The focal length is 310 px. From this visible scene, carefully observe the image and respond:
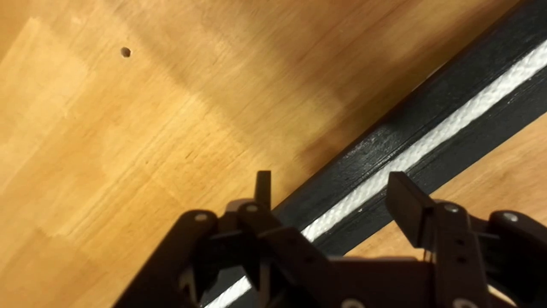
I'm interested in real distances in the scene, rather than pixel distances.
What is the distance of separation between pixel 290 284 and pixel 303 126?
218 mm

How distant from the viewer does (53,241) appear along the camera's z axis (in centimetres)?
37.9

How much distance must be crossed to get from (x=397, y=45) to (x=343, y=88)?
0.178ft

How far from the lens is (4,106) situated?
1.077 ft

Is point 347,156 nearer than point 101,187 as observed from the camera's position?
Yes

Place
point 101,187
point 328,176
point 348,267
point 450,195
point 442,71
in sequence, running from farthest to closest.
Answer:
point 101,187, point 450,195, point 328,176, point 442,71, point 348,267

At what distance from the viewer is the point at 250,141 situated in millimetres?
303

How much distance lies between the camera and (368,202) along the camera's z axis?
0.247 meters

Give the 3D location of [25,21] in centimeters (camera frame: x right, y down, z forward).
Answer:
(-23.5, -12.6, 29.5)

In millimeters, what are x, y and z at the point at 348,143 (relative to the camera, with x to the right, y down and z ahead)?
(68, -12, 291)

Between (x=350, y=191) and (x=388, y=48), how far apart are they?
0.123 metres

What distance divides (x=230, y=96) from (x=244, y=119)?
0.081 feet

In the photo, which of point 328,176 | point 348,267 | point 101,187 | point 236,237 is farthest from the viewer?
point 101,187

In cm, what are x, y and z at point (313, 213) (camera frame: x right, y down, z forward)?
(3.2, 4.7, 25.7)

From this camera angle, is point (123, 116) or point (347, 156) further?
point (123, 116)

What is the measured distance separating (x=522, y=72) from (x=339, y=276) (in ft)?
0.688

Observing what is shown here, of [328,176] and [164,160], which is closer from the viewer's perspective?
[328,176]

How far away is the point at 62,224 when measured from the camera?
0.369m

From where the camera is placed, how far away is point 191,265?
0.300 ft

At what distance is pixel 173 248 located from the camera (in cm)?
9.7

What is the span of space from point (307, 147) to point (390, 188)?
13.6 cm

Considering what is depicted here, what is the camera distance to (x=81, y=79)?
1.006ft

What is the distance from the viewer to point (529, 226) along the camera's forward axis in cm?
11.0
